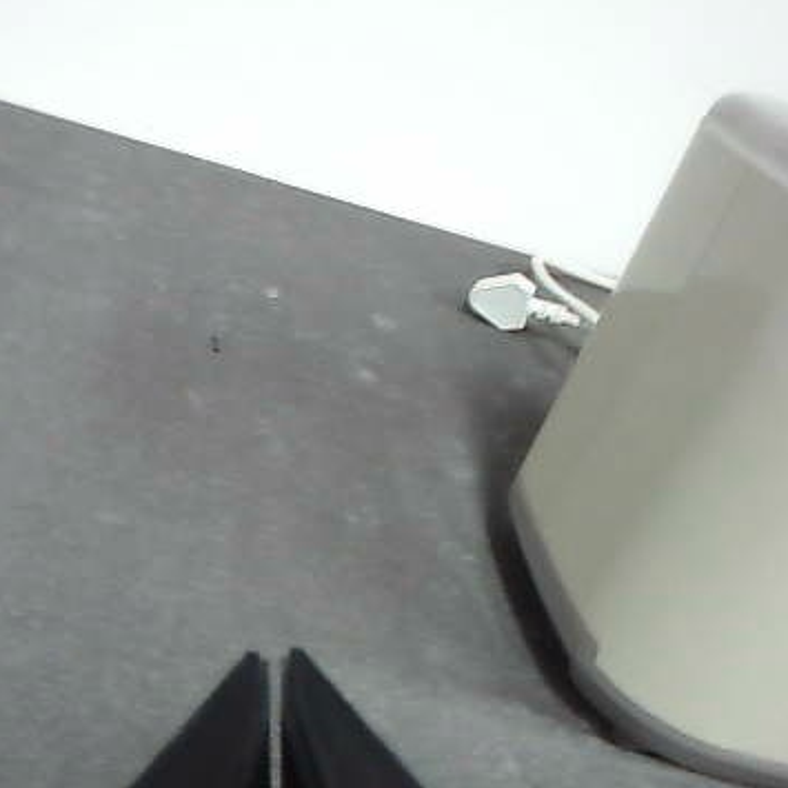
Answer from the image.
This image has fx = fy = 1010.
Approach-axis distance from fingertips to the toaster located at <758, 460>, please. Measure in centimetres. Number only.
14.9
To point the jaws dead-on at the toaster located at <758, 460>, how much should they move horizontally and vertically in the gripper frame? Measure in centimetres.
right: 12.9 / down: 3.1
